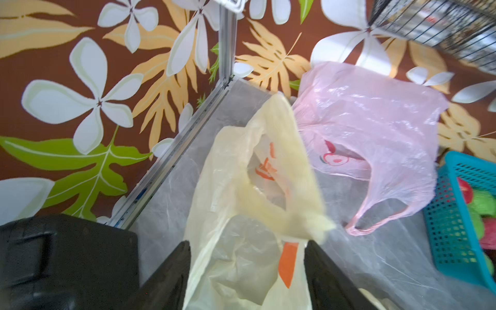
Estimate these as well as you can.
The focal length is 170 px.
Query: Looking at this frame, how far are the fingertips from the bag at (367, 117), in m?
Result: I estimate 0.405 metres.
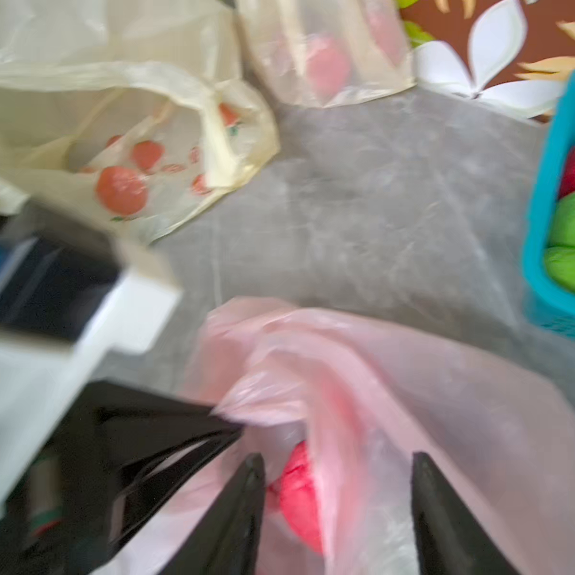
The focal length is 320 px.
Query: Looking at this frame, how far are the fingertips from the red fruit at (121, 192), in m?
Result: I estimate 0.435 metres.
